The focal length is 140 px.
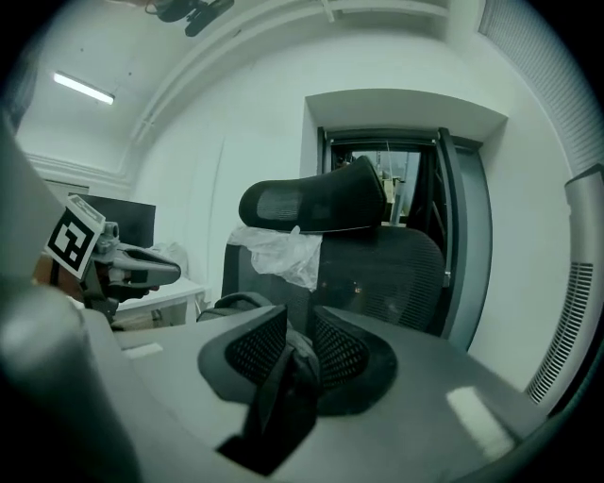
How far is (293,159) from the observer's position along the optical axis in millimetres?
545

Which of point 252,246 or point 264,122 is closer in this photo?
point 252,246

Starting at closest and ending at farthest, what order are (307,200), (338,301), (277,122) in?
(338,301), (307,200), (277,122)

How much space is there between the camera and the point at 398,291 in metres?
0.175

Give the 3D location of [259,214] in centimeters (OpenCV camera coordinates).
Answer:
(-10.8, -6.0, 36.8)

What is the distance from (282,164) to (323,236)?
0.437m

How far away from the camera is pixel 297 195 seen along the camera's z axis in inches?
12.99

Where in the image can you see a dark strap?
(284, 378)

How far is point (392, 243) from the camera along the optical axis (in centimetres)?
20.2

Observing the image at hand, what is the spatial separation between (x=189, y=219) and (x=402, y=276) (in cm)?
113.4

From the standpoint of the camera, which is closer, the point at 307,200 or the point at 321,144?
the point at 307,200

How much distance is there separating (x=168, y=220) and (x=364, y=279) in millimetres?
1483

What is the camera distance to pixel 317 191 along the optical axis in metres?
0.293

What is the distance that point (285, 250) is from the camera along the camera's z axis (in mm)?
301

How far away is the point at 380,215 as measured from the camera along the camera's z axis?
0.637 ft

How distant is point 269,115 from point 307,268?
80.9 centimetres

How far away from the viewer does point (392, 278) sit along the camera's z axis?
0.612 ft

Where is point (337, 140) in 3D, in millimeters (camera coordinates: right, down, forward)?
(225, -583, 745)
